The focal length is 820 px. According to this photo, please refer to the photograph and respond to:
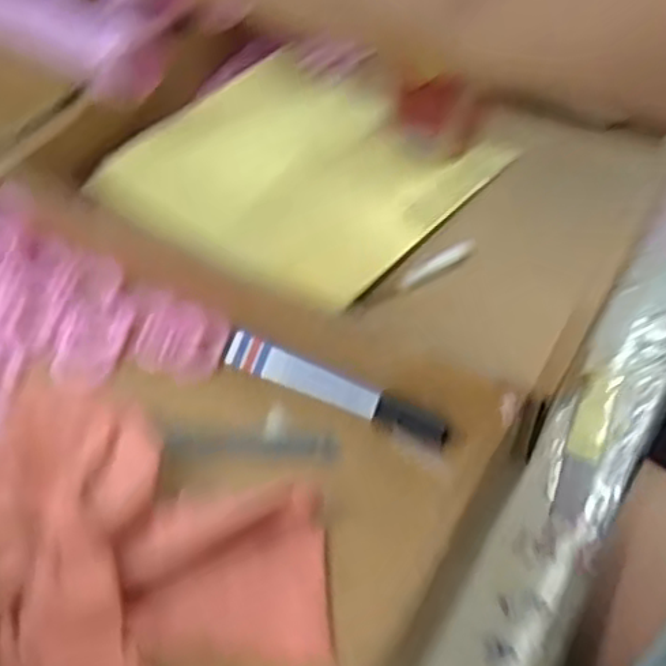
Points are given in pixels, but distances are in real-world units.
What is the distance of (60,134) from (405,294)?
0.257 meters

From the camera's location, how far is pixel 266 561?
14.79 inches

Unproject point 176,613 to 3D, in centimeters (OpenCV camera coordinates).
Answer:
(-6.9, 12.4, 35.5)

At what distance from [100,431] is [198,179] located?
242 mm

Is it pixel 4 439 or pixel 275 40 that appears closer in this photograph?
pixel 4 439

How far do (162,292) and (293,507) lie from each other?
175 mm

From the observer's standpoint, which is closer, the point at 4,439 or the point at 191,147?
the point at 4,439

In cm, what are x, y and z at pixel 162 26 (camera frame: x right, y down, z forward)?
(-12.1, -21.7, 59.8)

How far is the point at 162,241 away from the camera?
1.756 feet

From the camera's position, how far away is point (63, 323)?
1.610 ft

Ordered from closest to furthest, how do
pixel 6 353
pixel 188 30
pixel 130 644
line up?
pixel 130 644
pixel 6 353
pixel 188 30

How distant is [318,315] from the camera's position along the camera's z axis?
48.6cm

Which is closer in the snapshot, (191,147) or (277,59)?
(191,147)

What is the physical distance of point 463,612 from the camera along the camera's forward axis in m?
0.373

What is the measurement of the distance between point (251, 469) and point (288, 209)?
0.728ft

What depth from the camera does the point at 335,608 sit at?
14.62 inches

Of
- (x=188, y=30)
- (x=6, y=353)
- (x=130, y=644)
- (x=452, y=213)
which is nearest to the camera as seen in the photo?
(x=130, y=644)

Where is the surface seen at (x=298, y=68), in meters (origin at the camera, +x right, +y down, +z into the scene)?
(-0.028, -0.214, 0.680)

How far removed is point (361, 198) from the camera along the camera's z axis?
578 millimetres

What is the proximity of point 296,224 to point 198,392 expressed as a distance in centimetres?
15.9

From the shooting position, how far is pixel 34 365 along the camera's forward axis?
46.7 centimetres

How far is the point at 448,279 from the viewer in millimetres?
521

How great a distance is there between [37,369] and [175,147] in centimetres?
21.7
